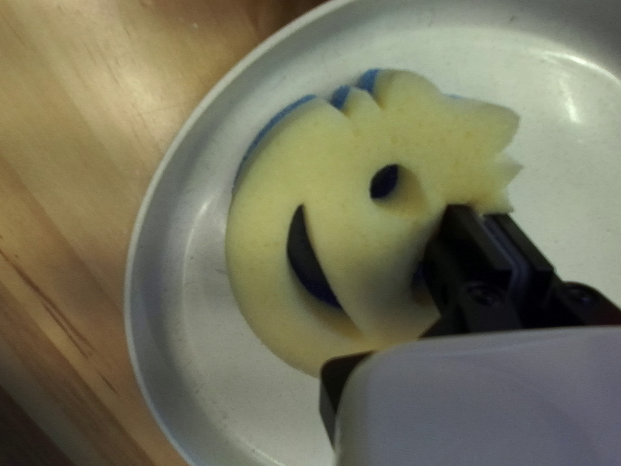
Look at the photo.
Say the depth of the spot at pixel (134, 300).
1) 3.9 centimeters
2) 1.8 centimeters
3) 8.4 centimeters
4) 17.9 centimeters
4) 17.9 centimeters
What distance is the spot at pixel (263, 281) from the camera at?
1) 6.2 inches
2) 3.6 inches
1) 6.2 inches
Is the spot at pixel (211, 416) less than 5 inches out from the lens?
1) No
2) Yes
1) No
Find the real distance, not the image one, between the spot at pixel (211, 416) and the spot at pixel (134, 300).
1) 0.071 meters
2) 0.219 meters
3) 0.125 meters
1) 0.071 meters
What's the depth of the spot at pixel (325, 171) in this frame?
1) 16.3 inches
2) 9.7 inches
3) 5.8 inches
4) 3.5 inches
3) 5.8 inches
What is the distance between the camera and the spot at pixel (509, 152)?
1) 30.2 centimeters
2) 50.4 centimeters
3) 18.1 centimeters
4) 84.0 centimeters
3) 18.1 centimeters
